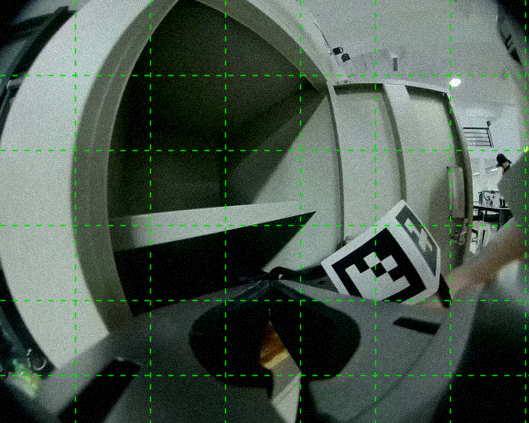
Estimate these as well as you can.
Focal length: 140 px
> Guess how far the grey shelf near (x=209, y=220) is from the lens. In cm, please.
10.5 cm
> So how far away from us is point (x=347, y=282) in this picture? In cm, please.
9.1 cm
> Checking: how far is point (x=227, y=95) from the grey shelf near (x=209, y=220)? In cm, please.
29.2 cm
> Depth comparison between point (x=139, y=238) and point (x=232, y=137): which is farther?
point (x=232, y=137)
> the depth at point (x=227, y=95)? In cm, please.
24.3 cm
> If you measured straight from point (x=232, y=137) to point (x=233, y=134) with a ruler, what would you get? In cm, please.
0.9 cm
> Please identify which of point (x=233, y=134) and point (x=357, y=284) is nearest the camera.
point (x=357, y=284)
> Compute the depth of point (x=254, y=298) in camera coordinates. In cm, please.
8.5 cm
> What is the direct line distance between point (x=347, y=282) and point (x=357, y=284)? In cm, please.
0.8 cm
